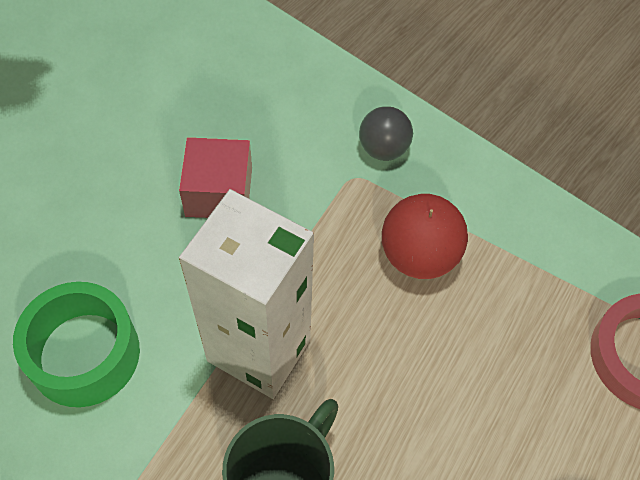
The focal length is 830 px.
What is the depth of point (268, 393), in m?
0.719
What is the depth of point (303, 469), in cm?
69.5
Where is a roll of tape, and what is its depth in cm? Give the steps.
Pixel: (59, 312)
Edge pixels: (48, 289), (103, 400)
Size in pixels = sqrt((103 - 48)^2 + (400 - 289)^2) = 124 px
Physical size ≈ 10.7 cm
Distance = focal length * physical size / size in pixels = 830 * 10.7 / 124 = 71.6 cm
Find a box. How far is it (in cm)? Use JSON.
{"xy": [251, 291], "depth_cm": 55.3}
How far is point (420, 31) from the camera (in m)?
1.944
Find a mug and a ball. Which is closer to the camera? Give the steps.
Mug: pixel (283, 448), depth ≈ 69.2 cm
Ball: pixel (386, 133), depth ≈ 80.8 cm
Comparison: 69.2 < 80.8
Closer: mug
